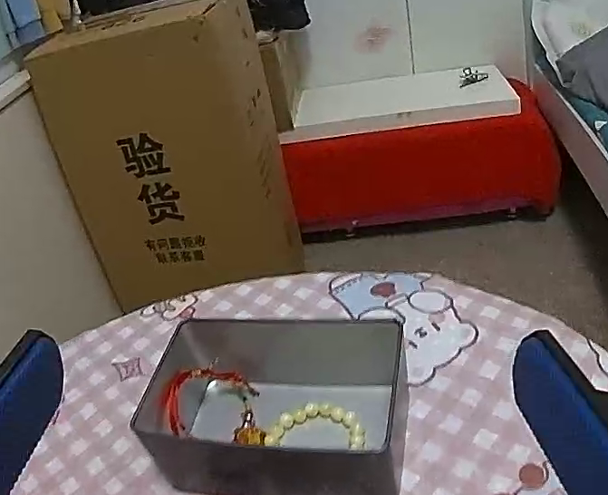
Point column 569, row 89 is how far from the camera? -> about 1.299 m
Which one is closer up, point column 100, row 189 or point column 220, row 42? -> point column 220, row 42
depth check: point column 11, row 82 beyond point column 409, row 62? Return a boolean. -> false
How far back from the lens is point column 326, row 46? -> about 1.653 m
What's the 3D distance point column 11, row 82 to point column 220, row 42? -> about 0.510 m
Check whether the distance from the camera to point column 229, row 37 is below 0.5 m. Return a boolean. -> false
